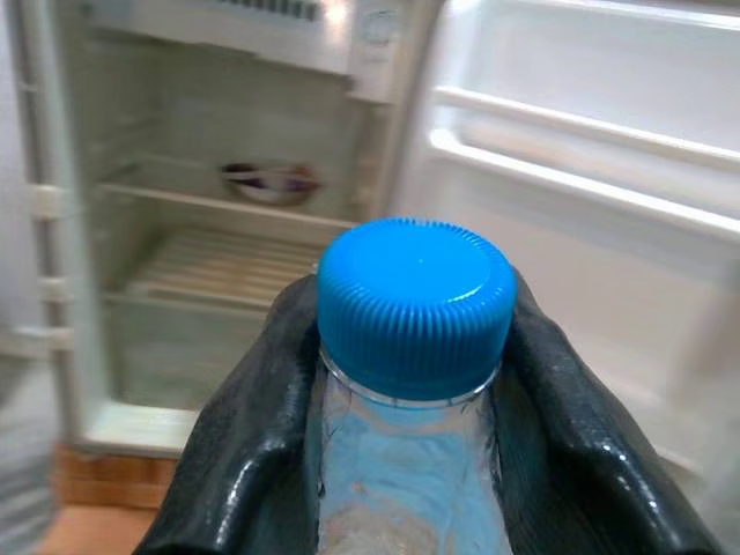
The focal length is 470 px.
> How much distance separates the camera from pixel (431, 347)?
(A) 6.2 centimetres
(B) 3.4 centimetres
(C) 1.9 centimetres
A
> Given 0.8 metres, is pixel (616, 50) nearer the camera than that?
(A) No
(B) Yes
B
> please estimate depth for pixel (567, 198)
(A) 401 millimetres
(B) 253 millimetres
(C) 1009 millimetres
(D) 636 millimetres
A
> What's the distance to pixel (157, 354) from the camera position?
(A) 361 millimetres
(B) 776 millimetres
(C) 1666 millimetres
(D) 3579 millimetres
B
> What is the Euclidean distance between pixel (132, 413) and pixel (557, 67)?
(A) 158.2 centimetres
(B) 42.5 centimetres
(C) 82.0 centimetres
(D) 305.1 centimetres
C
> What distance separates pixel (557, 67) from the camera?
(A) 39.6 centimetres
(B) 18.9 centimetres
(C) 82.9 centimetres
A
